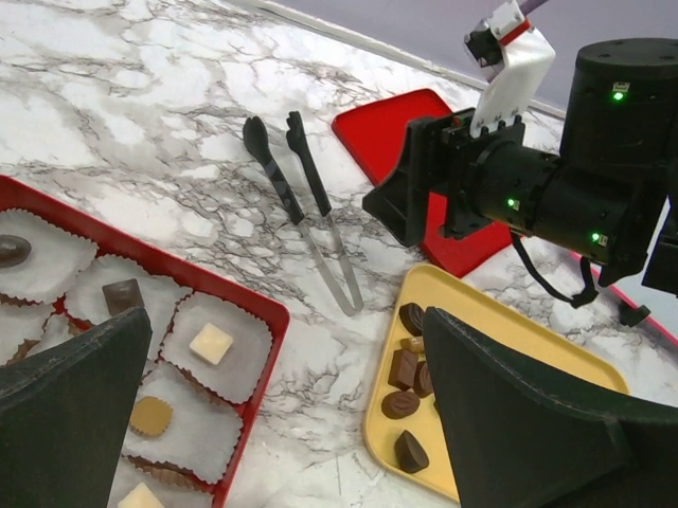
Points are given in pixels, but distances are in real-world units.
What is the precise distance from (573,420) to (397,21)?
0.72 metres

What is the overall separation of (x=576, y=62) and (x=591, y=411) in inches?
9.55

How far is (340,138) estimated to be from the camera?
564 millimetres

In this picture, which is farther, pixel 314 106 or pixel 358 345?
pixel 314 106

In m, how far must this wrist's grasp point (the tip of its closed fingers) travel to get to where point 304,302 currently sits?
0.30

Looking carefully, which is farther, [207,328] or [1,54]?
[1,54]

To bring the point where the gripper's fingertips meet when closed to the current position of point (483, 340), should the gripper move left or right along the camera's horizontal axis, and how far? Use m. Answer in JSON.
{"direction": "right", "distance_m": 0.053}

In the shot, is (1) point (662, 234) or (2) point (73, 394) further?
(1) point (662, 234)

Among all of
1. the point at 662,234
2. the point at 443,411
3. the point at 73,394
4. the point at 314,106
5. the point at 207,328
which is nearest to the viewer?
the point at 73,394

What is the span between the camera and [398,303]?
476 millimetres

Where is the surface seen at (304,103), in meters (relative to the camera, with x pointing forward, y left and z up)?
(0.572, 0.044, 0.188)

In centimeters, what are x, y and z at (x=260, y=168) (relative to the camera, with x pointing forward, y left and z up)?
(49.5, 8.7, 9.2)

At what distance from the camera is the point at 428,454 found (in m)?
0.42

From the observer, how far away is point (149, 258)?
1.165ft

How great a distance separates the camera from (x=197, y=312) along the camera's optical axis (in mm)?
374

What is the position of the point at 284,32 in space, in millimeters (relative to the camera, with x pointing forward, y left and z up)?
(622, 75, 302)

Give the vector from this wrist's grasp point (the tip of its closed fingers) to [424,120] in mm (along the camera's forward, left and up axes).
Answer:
(176, -76, 113)

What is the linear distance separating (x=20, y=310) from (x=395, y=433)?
32.3cm

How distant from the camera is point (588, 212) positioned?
0.28 m

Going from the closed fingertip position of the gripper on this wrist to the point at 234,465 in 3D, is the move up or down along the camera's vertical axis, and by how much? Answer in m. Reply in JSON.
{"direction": "down", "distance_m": 0.125}

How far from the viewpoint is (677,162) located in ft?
0.81

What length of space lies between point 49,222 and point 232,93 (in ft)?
0.86

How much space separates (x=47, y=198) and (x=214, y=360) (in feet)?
0.58

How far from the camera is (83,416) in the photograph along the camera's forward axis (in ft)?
0.32

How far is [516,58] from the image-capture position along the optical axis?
0.30m

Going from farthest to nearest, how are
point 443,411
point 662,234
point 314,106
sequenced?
point 314,106
point 662,234
point 443,411

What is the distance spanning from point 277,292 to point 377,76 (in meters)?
0.38
